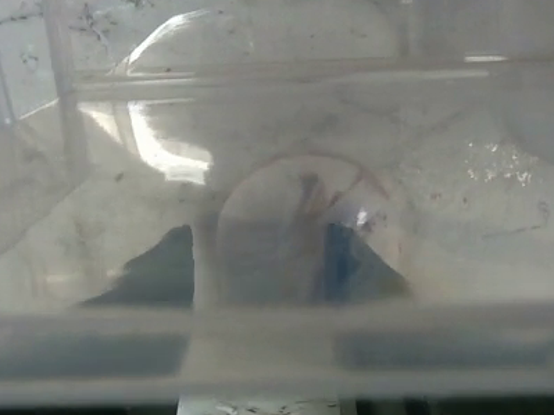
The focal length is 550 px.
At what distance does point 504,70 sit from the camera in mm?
143

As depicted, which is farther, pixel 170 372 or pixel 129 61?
pixel 129 61

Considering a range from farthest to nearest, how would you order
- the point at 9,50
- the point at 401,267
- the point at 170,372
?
1. the point at 401,267
2. the point at 9,50
3. the point at 170,372

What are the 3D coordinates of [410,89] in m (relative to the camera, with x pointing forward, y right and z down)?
(0.146, 0.036, -0.032)

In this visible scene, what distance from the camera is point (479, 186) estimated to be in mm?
156

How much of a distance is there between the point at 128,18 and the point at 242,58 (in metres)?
0.032

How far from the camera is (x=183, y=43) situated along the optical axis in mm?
143

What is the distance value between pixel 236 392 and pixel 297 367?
25mm

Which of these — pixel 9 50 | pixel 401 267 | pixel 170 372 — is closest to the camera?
pixel 170 372

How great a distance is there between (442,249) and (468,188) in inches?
0.79

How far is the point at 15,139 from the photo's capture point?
154mm

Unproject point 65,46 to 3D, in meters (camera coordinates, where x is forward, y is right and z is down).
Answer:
(0.144, -0.057, -0.043)

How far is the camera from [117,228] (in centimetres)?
16.3

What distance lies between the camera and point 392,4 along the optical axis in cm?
13.8

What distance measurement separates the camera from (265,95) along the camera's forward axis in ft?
0.485

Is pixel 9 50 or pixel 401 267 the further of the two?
pixel 401 267

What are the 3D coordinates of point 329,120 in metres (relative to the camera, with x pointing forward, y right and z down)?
(0.150, 0.015, -0.024)

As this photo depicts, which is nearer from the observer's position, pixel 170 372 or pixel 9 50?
pixel 170 372

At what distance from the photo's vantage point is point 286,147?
0.153m

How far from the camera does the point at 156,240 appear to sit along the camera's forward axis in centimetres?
16.4

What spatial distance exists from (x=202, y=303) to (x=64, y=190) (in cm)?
5.3
